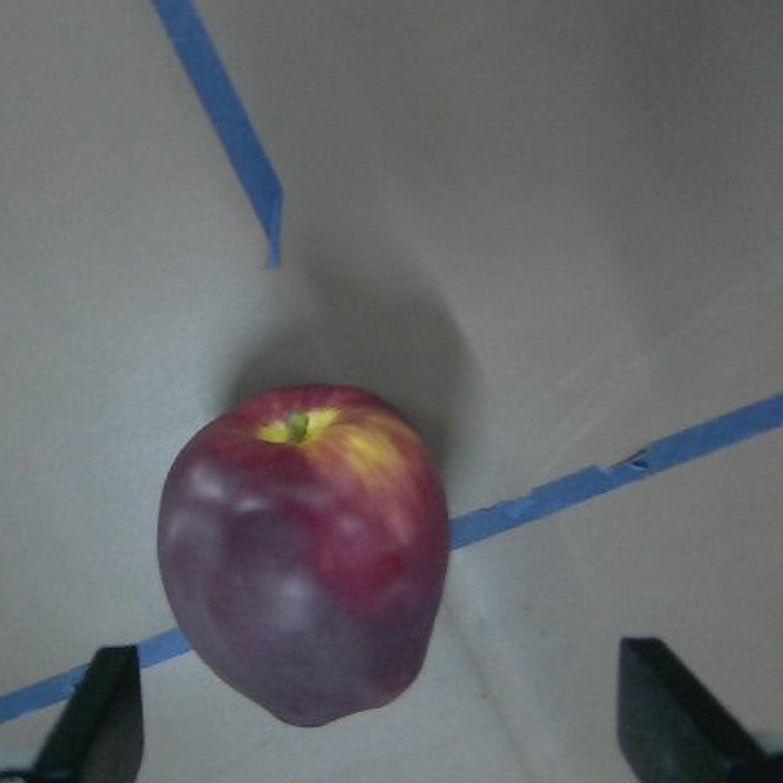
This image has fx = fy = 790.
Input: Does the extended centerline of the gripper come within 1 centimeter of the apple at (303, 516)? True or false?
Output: false
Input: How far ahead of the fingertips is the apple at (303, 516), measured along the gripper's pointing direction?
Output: 16 millimeters
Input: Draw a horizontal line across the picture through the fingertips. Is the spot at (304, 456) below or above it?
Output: above
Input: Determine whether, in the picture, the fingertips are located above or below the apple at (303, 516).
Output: below
